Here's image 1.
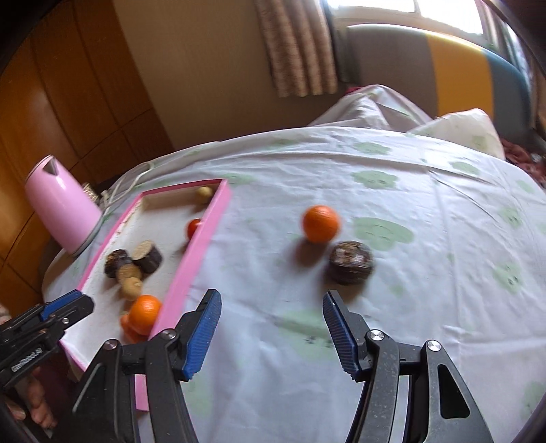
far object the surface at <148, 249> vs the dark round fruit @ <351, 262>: The surface at <148, 249>
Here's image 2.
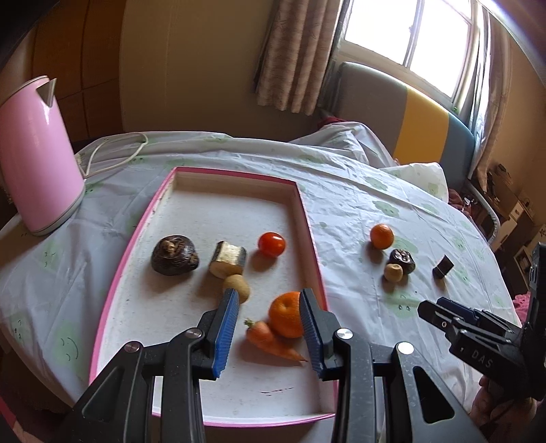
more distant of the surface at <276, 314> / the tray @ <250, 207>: The tray @ <250, 207>
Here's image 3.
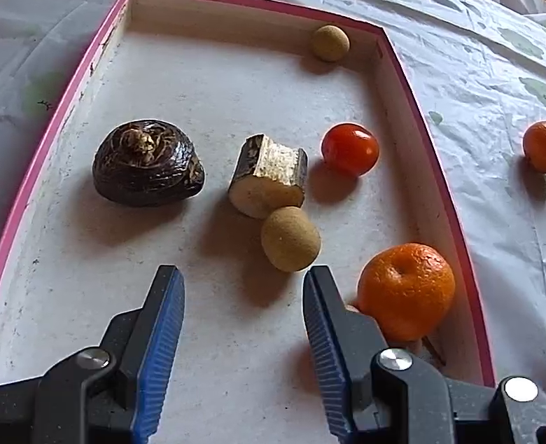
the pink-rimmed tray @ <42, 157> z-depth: 0.161 metres
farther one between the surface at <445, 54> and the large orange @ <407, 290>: The surface at <445, 54>
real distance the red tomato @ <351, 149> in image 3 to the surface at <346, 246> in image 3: 0.049 metres
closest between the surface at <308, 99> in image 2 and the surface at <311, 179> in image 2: The surface at <311, 179> in image 2
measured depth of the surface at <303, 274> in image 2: 0.226 metres
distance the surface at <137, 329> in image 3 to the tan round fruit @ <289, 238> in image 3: 0.091 metres
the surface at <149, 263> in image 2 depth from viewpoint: 0.195 metres
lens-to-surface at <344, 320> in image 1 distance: 0.085 metres
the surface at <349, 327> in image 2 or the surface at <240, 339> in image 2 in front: The surface at <240, 339> in image 2
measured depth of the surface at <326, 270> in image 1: 0.186 metres
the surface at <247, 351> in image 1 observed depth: 0.149 metres
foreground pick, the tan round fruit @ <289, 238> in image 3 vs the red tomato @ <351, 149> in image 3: The tan round fruit
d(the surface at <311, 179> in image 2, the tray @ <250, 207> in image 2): 0.155 metres
